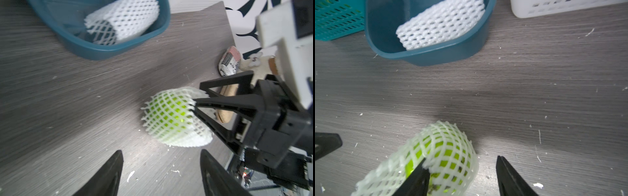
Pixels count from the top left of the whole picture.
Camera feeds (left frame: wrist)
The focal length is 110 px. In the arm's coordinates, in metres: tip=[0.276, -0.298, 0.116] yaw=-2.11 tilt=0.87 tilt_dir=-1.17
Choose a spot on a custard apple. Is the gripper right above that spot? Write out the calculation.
Custard apple: at (169, 114)
Spot straight below the gripper: (124, 139)
Gap right in the picture: about 0.042 m
Gap up in the picture: about 0.035 m
Picture right, in the arm's axes = (cos(yaw), sin(yaw)) = (cos(-2.11), sin(-2.11)) = (-0.513, -0.858)
Picture up, in the arm's axes = (-sin(yaw), cos(yaw)) = (0.858, -0.513)
Move = gap right * picture right + gap up * picture up = 0.042 * (-0.513, -0.858) + 0.035 * (0.858, -0.513) = (0.008, -0.054) m
Target = tip + move = (0.276, -0.298) + (0.008, -0.054) = (0.284, -0.352) m
Length of the move = sqrt(0.008^2 + (-0.054)^2) = 0.055 m
Lined up (within 0.02 m)? 0.055 >= 0.02, so no
